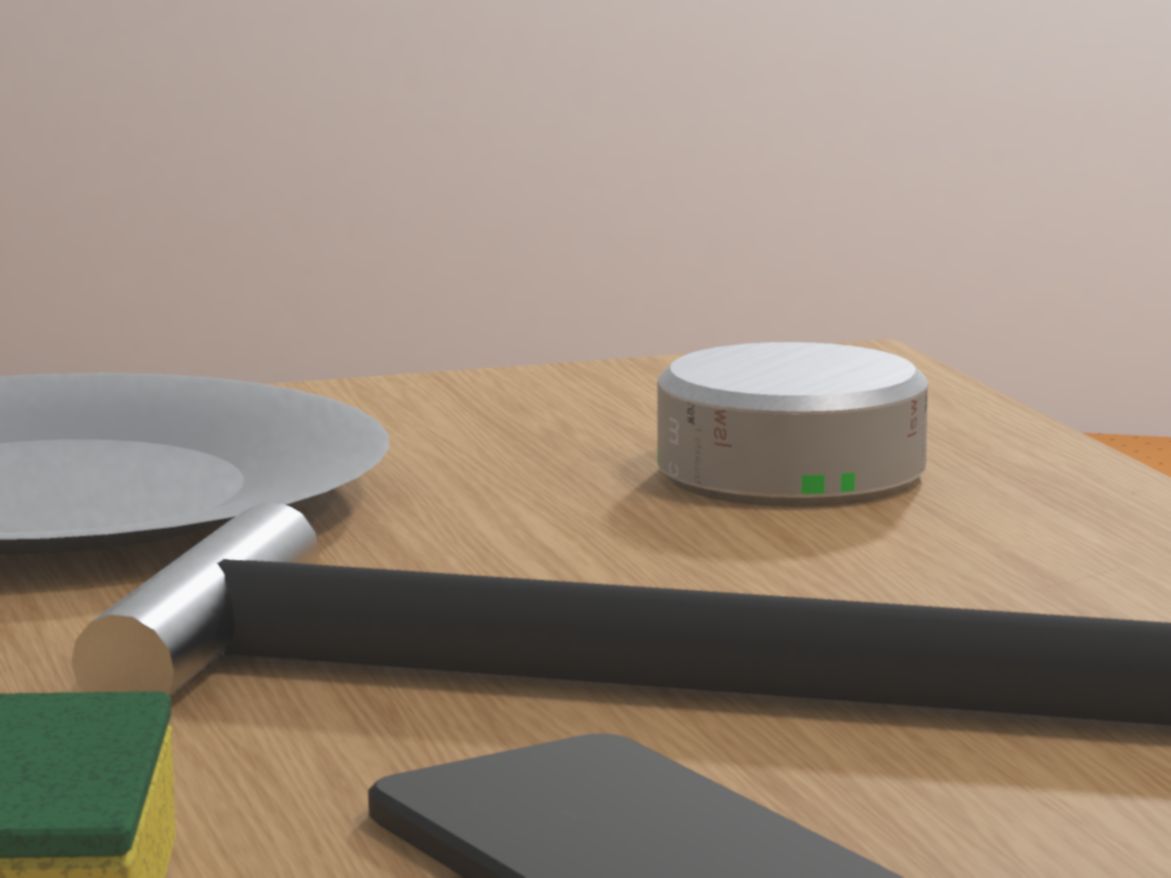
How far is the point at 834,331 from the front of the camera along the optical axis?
407.0 centimetres

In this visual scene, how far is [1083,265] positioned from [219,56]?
1.127 meters

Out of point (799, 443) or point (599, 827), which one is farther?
point (799, 443)

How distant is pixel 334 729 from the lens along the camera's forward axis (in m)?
0.796

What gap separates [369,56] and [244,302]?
370 millimetres

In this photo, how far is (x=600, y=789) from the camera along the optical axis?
0.729m

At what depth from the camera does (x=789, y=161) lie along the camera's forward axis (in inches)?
158.78

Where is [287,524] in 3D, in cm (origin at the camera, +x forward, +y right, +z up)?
(89.0, -8.1, -2.3)

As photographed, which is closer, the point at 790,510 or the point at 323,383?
the point at 790,510

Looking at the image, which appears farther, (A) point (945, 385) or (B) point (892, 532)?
(A) point (945, 385)

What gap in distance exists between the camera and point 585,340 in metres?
4.147

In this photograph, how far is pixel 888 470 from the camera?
39.44 inches

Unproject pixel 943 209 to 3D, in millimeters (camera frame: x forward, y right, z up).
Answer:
(4003, 439, 282)

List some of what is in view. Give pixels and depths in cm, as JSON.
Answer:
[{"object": "can", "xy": [791, 423], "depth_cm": 98.8}]

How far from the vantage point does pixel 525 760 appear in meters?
0.748

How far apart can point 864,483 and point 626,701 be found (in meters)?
0.203

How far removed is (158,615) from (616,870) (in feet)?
0.568

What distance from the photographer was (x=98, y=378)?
110.5cm
